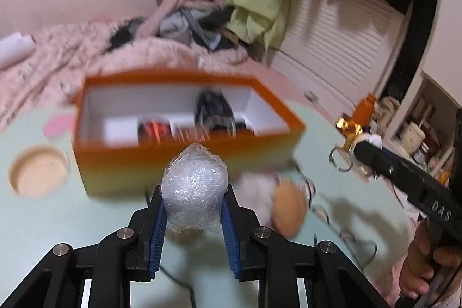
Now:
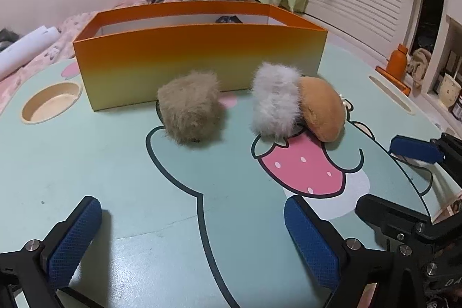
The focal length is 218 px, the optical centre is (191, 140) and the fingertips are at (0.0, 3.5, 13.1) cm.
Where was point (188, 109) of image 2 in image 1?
[185, 225]
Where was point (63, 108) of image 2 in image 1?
[53, 185]
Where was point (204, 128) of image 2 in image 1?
[192, 232]
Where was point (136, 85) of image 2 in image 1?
[129, 181]
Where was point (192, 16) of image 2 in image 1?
[177, 87]
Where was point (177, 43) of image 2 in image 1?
[170, 154]
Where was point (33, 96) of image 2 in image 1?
[17, 155]
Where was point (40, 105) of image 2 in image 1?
[25, 168]
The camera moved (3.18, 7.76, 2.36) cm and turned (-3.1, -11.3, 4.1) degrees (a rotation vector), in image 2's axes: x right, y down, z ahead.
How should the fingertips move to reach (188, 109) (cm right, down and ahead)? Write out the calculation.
Same point in image 1: (185, 225)
Lens distortion: small
Corrected for the turn = (185, 225) rotated by (3.1, 11.3, -4.1) degrees = (234, 212)
Shift in y = 212 − 109 = 103 px
Pixels from centre = 212 − 140 = 72 px
Depth = (focal length × move down − pixels from centre × move ahead) / shift = (218 × 7.76 − 72 × 2.36) / 103 = (1691.68 − 169.92) / 103 = 1521.76 / 103 = 14.8 cm
Right of the camera = (x − centre x) × depth / focal length = (188 − 191) × 14.8 / 218 = -0.2 cm
Down from the camera = (y − centre y) × depth / focal length = (109 − 140) × 14.8 / 218 = -2.1 cm
Offset = (right, down, depth) − fingertips = (-0.2, -2.1, 14.8) − (0.0, 3.5, 13.1) = (-0.2, -5.6, 1.7) cm
Between the fingers? no
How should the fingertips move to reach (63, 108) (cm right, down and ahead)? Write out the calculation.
Same point in image 1: (53, 185)
Lens distortion: too large to triangulate
Estimated depth ≈ 19.6 cm
Right of the camera ≈ -13.2 cm
Down from the camera ≈ -3.3 cm
Offset = (right, down, depth) − fingertips = (-13.2, -3.3, 19.6) − (0.0, 3.5, 13.1) = (-13.2, -6.8, 6.5) cm
Between the fingers? no
